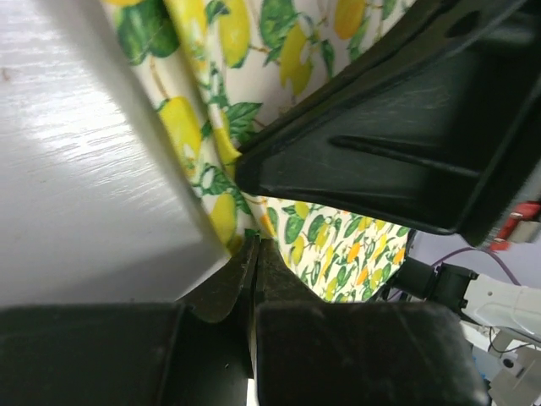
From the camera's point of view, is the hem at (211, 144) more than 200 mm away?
Nope.
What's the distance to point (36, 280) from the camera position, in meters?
Roughly 0.082 m from the viewpoint.
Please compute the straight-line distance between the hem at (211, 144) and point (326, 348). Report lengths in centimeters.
My estimate is 9.2 cm.
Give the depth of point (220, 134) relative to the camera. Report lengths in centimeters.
Roughly 10.7 cm.
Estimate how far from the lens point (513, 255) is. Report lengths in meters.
Roughly 0.699 m from the viewpoint.
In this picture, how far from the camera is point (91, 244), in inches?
Somewhere near 3.6 in.
